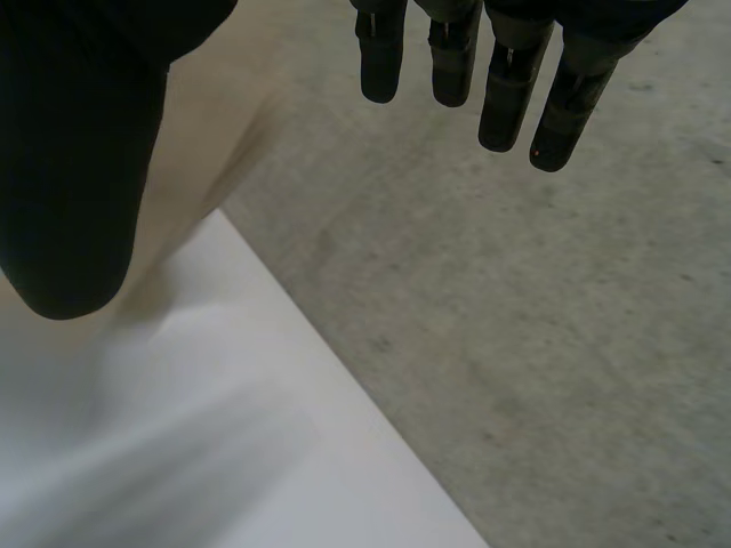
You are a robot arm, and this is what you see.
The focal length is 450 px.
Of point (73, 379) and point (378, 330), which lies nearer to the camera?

point (73, 379)

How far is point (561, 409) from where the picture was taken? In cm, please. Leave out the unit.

62.2

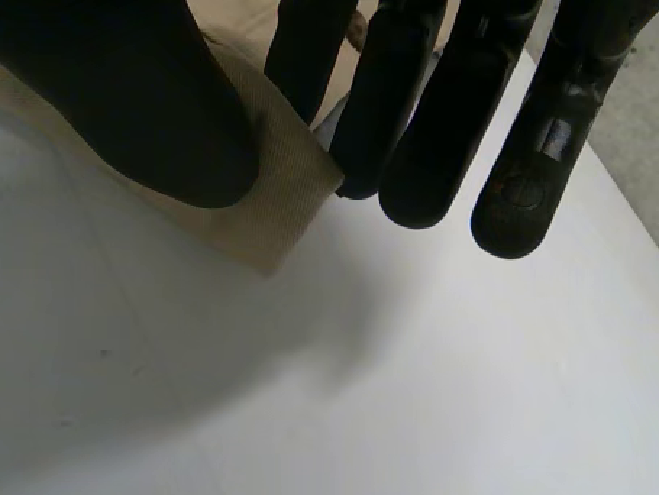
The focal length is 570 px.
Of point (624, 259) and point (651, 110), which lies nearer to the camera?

point (624, 259)

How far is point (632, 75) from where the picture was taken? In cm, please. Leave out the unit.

53.3

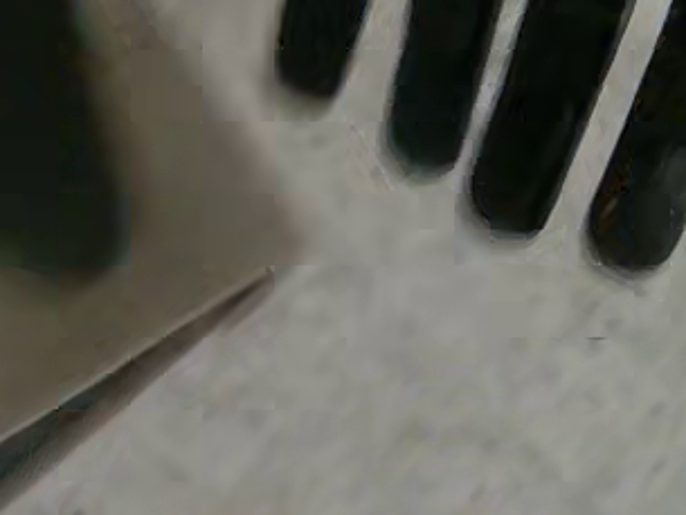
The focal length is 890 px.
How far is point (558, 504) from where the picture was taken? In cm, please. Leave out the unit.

49.9

